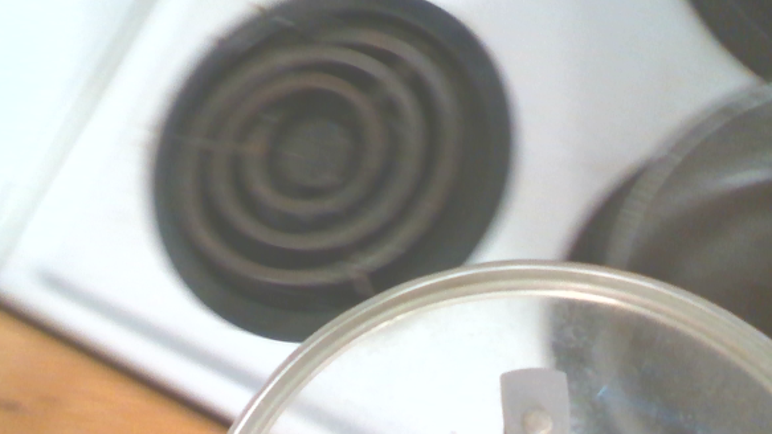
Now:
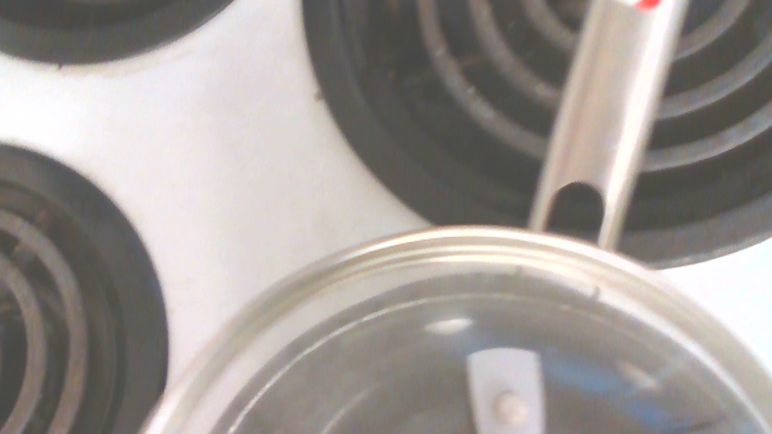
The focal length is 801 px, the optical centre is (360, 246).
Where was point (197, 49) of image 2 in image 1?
out of view
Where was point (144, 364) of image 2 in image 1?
[500, 167]
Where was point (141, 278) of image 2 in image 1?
[501, 101]
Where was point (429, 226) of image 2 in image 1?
[763, 83]
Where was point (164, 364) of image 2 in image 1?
[516, 169]
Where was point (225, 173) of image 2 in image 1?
[580, 26]
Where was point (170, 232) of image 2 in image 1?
[527, 68]
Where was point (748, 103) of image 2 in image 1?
out of view
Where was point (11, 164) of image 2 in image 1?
[399, 3]
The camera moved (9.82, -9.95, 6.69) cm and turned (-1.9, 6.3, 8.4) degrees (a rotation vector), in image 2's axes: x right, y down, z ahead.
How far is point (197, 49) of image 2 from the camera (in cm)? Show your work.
Same point in image 1: out of view, so can't triangulate
Depth ≈ 33.4 cm
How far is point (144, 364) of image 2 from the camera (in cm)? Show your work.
Same point in image 1: (500, 167)
Lens distortion: small
Without the rotation = (500, 167) rotated by (1.9, -6.3, -8.4) degrees = (396, 128)
Parallax in x = 396 - 144 = 252 px
Pixels from centre = 396 - 360 = 36 px
Depth = (focal length × move right - pixels from centre × move ahead) / parallax = (801 × 9.82 - 36 × 6.69) / 252 = (7865.82 - 240.84) / 252 = 7624.98 / 252 = 30.3 cm
